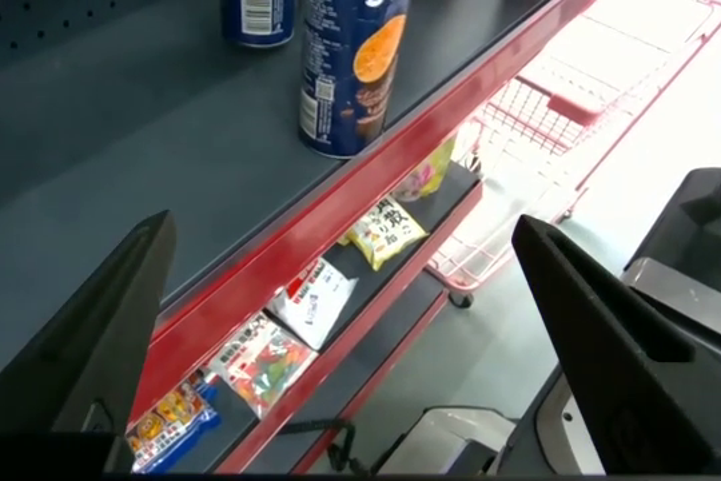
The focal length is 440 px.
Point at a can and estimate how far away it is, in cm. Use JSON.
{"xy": [351, 27], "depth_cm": 25.1}
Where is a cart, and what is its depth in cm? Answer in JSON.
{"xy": [550, 124], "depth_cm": 78.5}
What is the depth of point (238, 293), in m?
0.28
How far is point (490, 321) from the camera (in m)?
1.31
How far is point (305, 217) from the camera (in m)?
0.30
